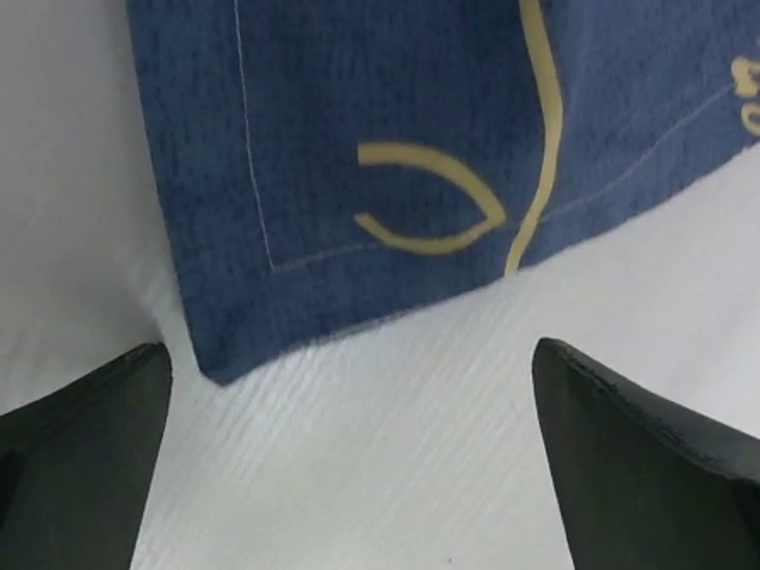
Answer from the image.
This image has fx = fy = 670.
| range to the dark blue placemat at pixel (x=386, y=85) from gripper tips (millimeters) | 59 |
